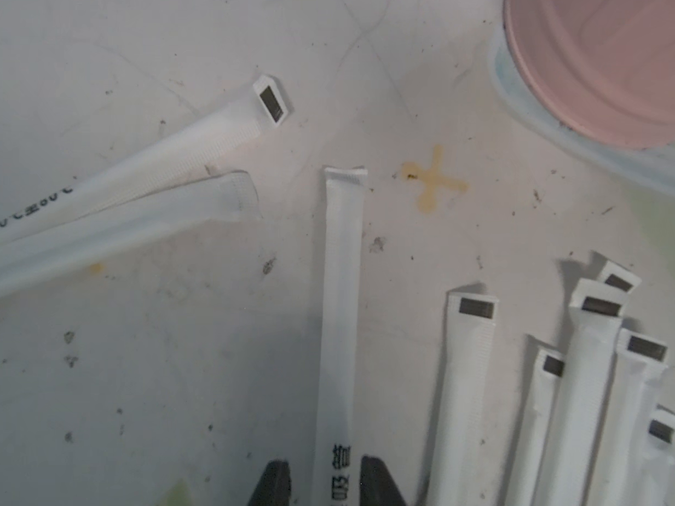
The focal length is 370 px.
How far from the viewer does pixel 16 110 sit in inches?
4.48

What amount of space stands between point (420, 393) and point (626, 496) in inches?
2.99

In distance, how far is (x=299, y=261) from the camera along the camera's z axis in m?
0.120

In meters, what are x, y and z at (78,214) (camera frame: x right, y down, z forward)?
(-0.081, -0.011, 0.111)

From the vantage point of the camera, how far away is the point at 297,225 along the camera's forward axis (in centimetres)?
12.2

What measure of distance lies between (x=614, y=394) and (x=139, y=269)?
0.162 m

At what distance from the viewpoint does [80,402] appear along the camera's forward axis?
0.104 m

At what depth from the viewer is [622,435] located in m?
0.127

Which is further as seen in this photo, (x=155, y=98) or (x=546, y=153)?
(x=546, y=153)

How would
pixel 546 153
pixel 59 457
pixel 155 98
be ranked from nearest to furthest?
pixel 59 457 < pixel 155 98 < pixel 546 153

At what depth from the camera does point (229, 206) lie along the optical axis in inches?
4.71

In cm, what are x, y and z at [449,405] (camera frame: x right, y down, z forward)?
(3.5, 4.5, 11.8)

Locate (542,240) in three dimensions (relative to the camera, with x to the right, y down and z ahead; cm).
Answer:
(7.3, -0.4, 13.5)

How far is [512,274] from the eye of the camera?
0.131 meters

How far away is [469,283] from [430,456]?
0.053 meters

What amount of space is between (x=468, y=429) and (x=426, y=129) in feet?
0.315

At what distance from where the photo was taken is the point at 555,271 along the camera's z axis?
13.4 centimetres

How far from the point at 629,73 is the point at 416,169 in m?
0.065

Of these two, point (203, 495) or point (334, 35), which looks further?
point (334, 35)

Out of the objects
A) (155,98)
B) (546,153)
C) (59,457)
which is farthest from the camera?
(546,153)

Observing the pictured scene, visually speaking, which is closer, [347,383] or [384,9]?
[347,383]

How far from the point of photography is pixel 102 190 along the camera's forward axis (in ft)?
0.374

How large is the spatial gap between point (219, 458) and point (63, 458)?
0.044 meters
